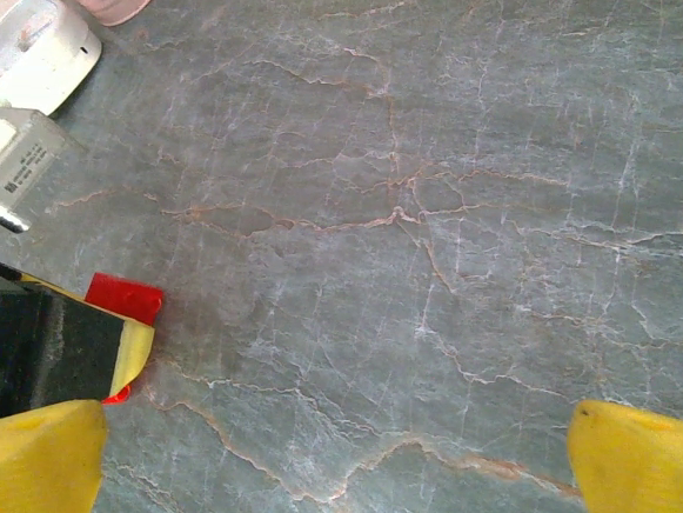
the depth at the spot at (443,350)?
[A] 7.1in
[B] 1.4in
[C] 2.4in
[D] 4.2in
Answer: A
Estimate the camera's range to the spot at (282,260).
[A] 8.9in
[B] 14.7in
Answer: A
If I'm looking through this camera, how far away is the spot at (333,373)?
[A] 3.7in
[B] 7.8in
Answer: B
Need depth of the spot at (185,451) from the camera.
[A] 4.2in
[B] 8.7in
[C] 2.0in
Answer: B
